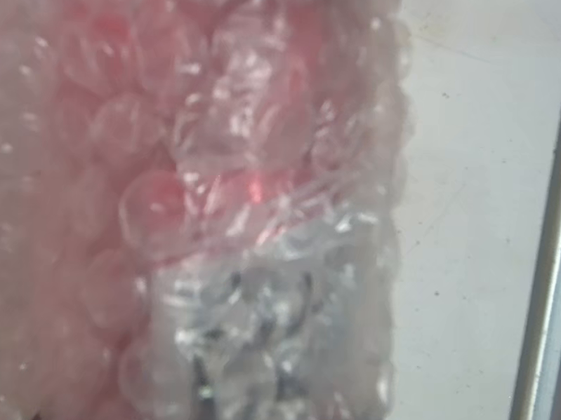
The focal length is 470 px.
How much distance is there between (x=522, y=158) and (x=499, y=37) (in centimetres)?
3.4

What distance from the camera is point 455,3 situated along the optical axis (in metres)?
0.13

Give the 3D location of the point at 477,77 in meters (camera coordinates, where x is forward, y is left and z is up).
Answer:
(0.142, -0.054, 0.036)

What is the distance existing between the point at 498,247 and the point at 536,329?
1.20 inches

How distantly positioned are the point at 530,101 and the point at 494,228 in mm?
37

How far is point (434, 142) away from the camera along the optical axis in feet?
0.46

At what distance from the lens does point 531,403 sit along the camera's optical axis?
17.3 centimetres

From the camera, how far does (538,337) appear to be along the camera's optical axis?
16.9cm

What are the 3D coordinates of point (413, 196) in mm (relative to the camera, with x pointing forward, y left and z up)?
(141, -35, 4)

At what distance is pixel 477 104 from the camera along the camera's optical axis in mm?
143

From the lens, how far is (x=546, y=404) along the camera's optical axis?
17.5 centimetres

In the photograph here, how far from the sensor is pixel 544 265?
0.16 m

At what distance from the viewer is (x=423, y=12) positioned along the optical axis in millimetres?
131

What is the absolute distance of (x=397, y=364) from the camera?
0.493 ft

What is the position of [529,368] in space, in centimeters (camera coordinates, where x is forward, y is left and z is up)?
(17.0, -7.5, -4.5)
